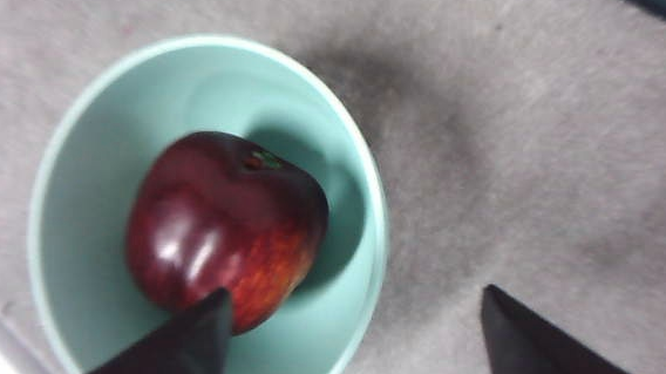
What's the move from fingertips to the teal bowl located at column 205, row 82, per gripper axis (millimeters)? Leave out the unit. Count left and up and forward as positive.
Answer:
(51, 37, 75)
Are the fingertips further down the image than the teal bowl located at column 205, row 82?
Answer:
yes
